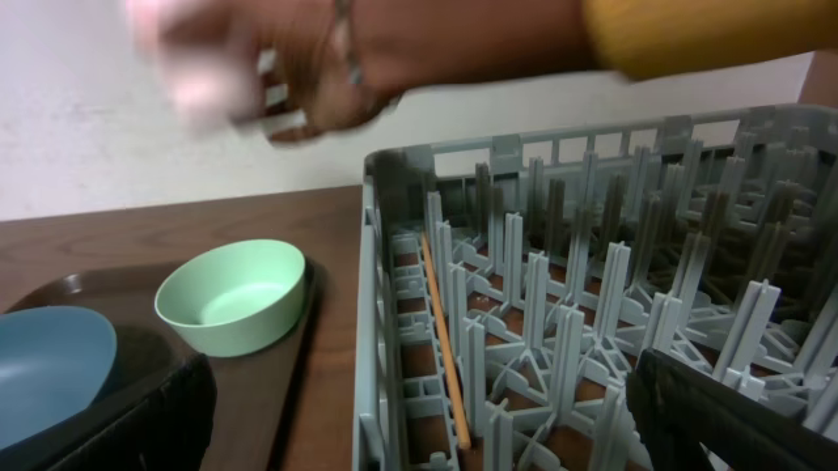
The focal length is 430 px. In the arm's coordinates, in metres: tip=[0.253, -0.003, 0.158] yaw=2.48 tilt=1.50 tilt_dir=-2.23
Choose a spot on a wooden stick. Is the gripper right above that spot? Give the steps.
Wooden stick: pixel (461, 425)
Spot straight below the gripper: below the image
Gap right in the image ≈ 0.011 m
Gap up in the image ≈ 0.102 m
Image right, in the arm's axes = (cos(yaw), sin(yaw)) = (cos(2.48), sin(2.48)) = (-0.789, 0.614)
Image up, in the arm's axes = (-sin(yaw), cos(yaw)) = (-0.614, -0.789)
Move = gap right × image right + gap up × image up = 0.011 × (-0.789, 0.614) + 0.102 × (-0.614, -0.789) = (-0.071, -0.074) m
New position = tip + move = (0.253, -0.003) + (-0.071, -0.074) = (0.182, -0.077) m
Length of the move = √((-0.071)² + (-0.074)²) = 0.103 m
Lined up (within 0.02 m)? 0.103 ≥ 0.02, so no
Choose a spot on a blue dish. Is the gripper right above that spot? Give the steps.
Blue dish: pixel (56, 338)
Spot straight below the gripper: below the image
Gap right in the image ≈ -0.306 m
Gap up in the image ≈ 0.190 m
Image right, in the arm's axes = (cos(yaw), sin(yaw)) = (cos(2.48), sin(2.48)) = (-0.789, 0.614)
Image up, in the arm's axes = (-sin(yaw), cos(yaw)) = (-0.614, -0.789)
Move = gap right × image right + gap up × image up = -0.306 × (-0.789, 0.614) + 0.190 × (-0.614, -0.789) = (0.125, -0.338) m
New position = tip + move = (0.253, -0.003) + (0.125, -0.338) = (0.378, -0.341) m
Length of the move = √(0.125² + (-0.338)²) = 0.360 m
Lined up (within 0.02 m)? 0.360 ≥ 0.02, so no
